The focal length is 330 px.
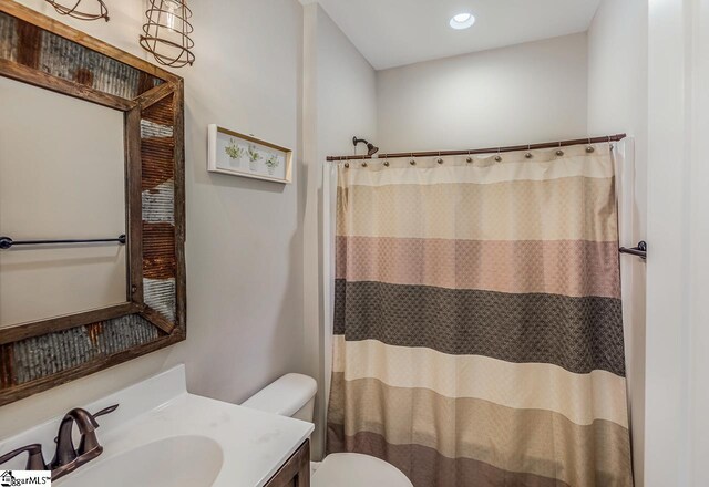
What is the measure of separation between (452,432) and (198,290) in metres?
1.38

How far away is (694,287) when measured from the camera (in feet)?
2.08

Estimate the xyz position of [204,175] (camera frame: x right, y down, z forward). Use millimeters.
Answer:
(-561, -255, 1246)

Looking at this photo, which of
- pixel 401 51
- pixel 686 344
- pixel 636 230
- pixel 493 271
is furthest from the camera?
pixel 401 51

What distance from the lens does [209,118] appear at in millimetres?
1258

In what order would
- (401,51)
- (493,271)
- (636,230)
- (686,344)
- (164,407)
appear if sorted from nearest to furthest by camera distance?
(686,344), (164,407), (636,230), (493,271), (401,51)

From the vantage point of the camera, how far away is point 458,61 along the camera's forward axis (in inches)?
97.7

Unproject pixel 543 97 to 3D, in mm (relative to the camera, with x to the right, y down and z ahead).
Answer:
(1301, -1003, 2295)

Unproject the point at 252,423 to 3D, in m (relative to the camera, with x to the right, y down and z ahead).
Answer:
(-0.30, 0.53, 0.98)

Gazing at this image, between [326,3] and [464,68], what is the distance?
115cm

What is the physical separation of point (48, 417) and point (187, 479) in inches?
14.7

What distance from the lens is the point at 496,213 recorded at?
160 centimetres

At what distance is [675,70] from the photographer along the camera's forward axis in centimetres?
70

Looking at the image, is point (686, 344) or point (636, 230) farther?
point (636, 230)

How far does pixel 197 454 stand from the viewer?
0.91 metres

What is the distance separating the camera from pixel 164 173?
1.06 meters

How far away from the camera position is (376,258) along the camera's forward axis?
1804 mm

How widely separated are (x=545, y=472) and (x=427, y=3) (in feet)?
8.05

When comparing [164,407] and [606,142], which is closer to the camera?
[164,407]

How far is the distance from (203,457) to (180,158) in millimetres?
905

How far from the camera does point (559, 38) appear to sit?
2229 mm

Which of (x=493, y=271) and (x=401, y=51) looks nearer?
(x=493, y=271)

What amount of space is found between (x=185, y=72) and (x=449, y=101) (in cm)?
195
